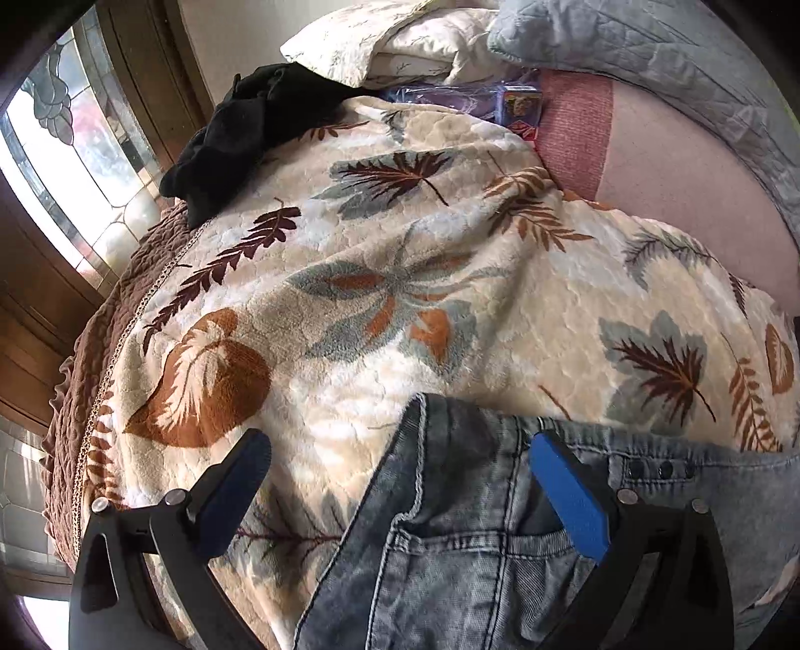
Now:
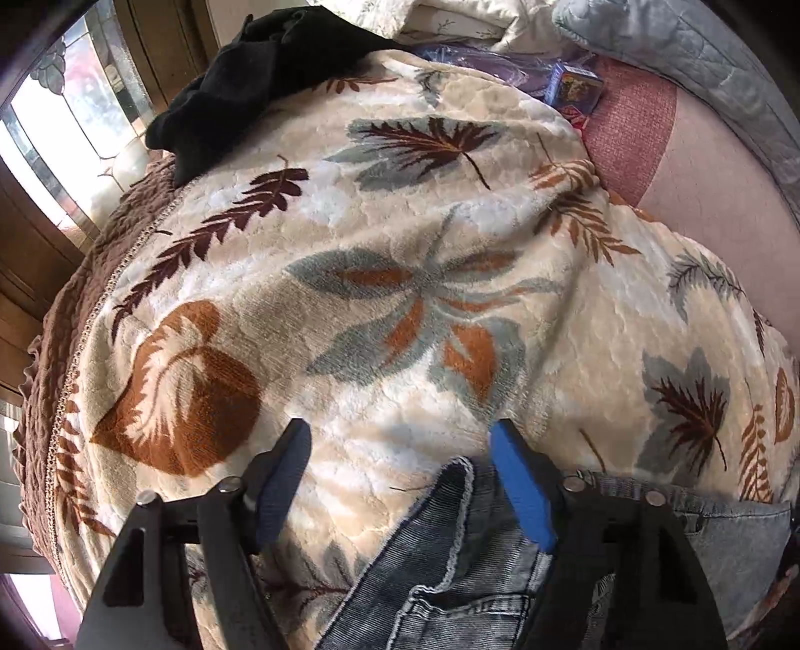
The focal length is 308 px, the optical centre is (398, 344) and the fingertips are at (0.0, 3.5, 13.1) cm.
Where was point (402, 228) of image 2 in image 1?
[372, 242]
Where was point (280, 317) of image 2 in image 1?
[283, 316]
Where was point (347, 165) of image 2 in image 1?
[330, 200]
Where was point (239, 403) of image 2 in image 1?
[253, 381]
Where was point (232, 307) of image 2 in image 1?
[246, 310]
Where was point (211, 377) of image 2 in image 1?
[231, 362]
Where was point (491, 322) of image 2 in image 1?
[446, 304]
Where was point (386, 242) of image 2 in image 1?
[360, 254]
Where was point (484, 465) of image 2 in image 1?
[437, 396]
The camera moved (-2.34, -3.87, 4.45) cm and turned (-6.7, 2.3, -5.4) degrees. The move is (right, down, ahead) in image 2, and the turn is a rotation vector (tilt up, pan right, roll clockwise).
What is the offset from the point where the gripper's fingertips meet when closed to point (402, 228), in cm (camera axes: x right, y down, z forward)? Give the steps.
In image 1: (372, 242)
Lens distortion: small
Corrected for the turn = (372, 242) rotated by (6.7, -2.3, 5.4) degrees = (370, 197)
Shift in x = 370 - 402 = -32 px
Pixels from centre = 370 - 398 = -28 px
Depth = (focal length · move right - pixels from centre · move ahead) / shift = (308 · (-2.34) - (-28) · 4.45) / (-32) = (-720.72 - (-124.6)) / (-32) = -596.12 / (-32) = 18.6 cm
Right of the camera ≈ 0.2 cm
Down from the camera ≈ -7.4 cm
Offset = (right, down, depth) - fingertips = (0.2, -7.4, 18.6) - (0.0, 3.5, 13.1) = (0.2, -10.9, 5.5) cm
Between the fingers? no
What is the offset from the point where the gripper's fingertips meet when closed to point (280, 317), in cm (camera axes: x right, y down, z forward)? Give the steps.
In image 1: (283, 316)
Lens distortion: small
Corrected for the turn = (283, 316) rotated by (6.7, -2.3, 5.4) degrees = (271, 267)
Shift in y = 267 - 317 = -50 px
Pixels from centre = 267 - 344 = -77 px
Depth = (focal length · move down - pixels from centre · move ahead) / shift = (308 · (-3.87) - (-77) · 4.45) / (-50) = (-1191.96 - (-342.65)) / (-50) = -849.31 / (-50) = 17.0 cm
Right of the camera ≈ -6.9 cm
Down from the camera ≈ -1.6 cm
Offset = (right, down, depth) - fingertips = (-6.9, -1.6, 17.0) - (0.0, 3.5, 13.1) = (-6.9, -5.1, 3.9) cm
Between the fingers? no
